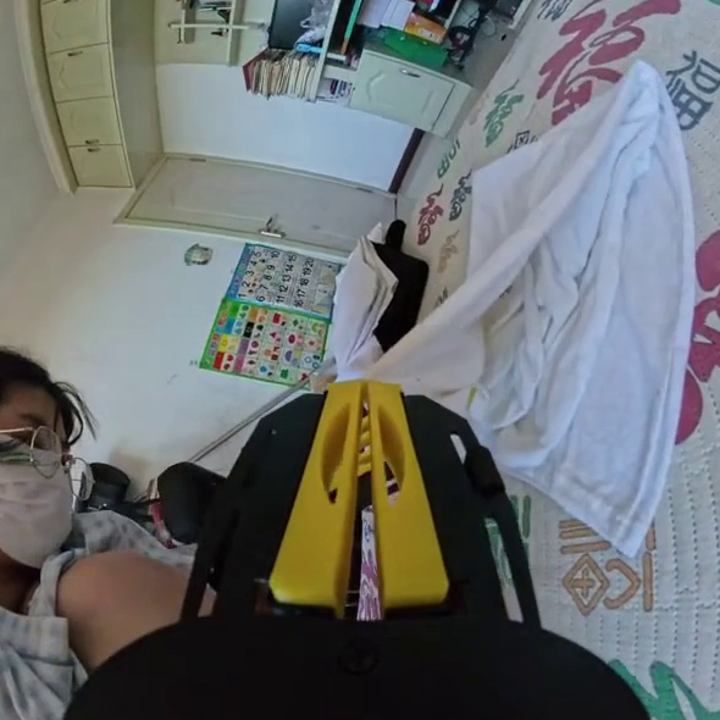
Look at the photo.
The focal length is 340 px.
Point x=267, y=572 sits 2.2 in from the camera.
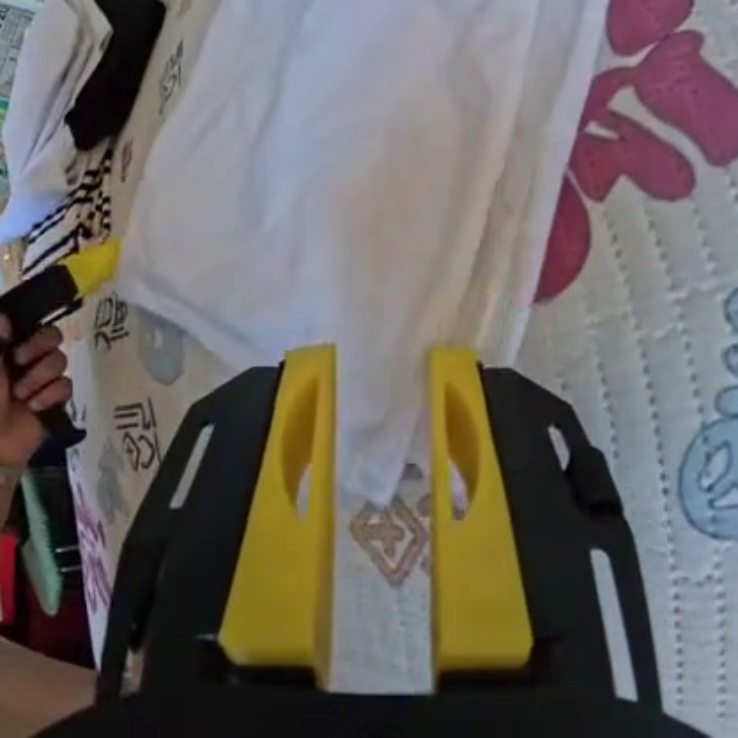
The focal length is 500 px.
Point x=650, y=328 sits 5.3 in from the camera.
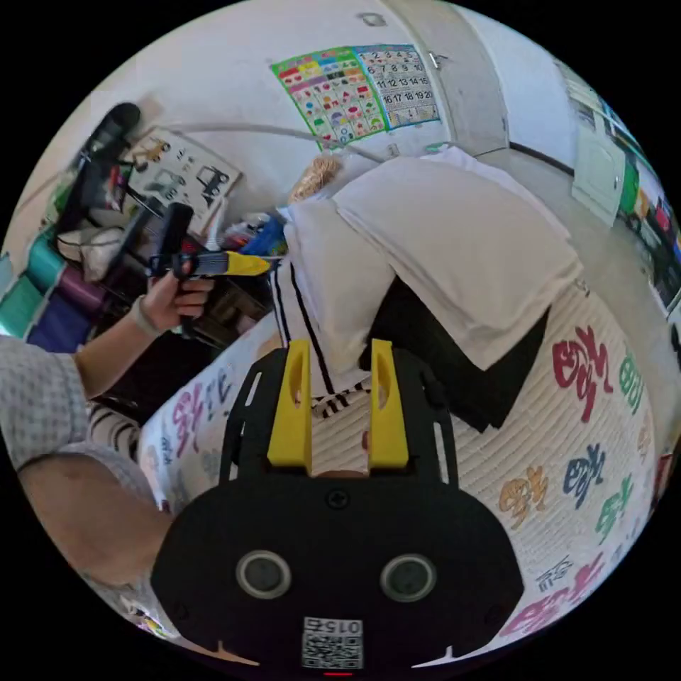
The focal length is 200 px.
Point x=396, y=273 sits 7.7 in from the camera.
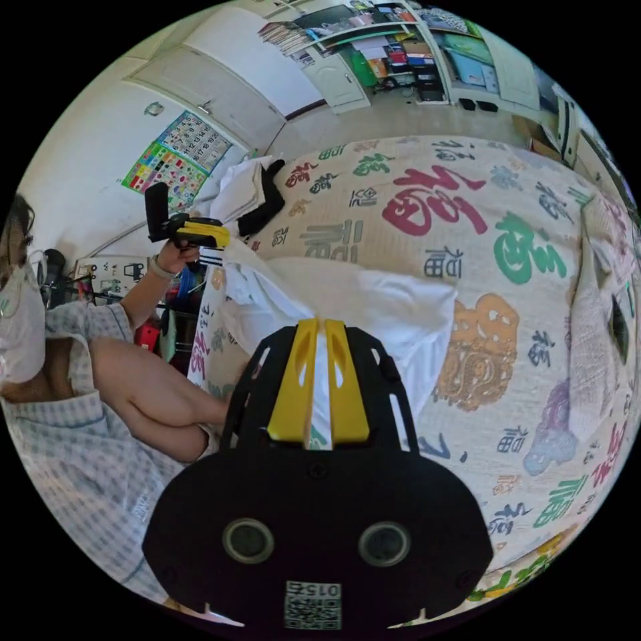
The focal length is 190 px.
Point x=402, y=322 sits 11.2 in from the camera.
